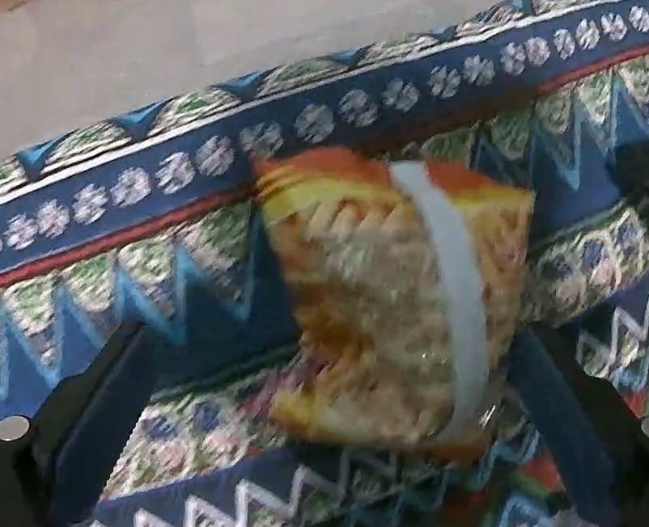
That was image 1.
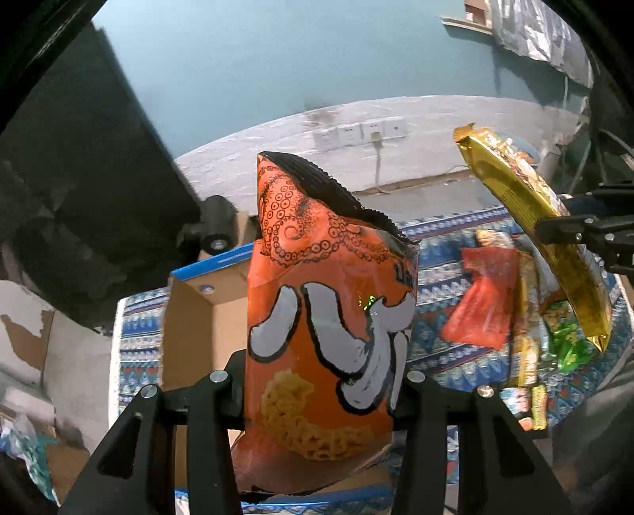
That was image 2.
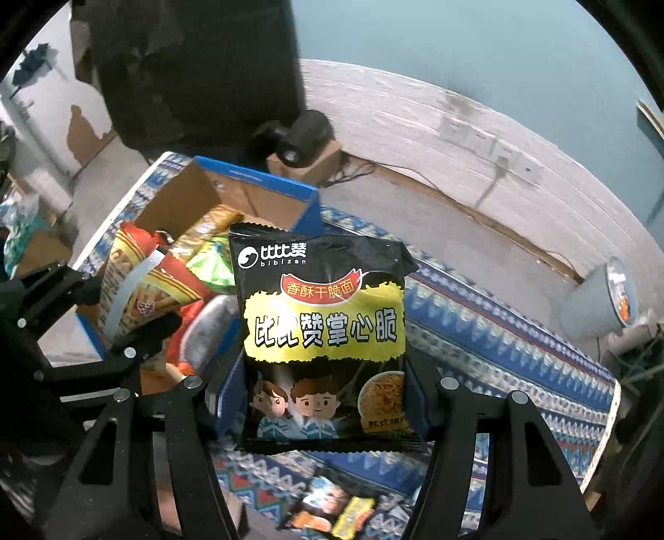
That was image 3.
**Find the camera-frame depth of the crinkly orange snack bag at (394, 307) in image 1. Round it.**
11 centimeters

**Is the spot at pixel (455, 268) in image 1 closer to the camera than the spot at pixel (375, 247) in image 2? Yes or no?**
No

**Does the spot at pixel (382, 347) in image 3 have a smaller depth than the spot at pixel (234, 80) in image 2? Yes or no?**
Yes

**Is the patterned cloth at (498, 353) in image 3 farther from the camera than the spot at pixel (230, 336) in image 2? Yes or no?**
No

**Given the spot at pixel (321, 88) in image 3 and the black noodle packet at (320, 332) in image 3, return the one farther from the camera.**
The spot at pixel (321, 88) in image 3

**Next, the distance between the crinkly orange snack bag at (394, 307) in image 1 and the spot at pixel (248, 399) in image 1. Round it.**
7 centimeters

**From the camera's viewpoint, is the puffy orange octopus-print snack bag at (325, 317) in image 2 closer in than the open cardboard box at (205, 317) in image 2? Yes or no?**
Yes

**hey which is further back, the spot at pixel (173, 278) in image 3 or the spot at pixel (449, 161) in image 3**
The spot at pixel (449, 161) in image 3

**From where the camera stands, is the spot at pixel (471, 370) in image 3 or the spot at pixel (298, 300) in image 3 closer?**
The spot at pixel (298, 300) in image 3

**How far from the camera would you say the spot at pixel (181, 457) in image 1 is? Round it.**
15 centimeters

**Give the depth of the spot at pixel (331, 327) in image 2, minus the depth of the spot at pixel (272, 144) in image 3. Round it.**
-74 centimeters

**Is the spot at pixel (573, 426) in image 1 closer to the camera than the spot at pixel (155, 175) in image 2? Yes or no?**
Yes

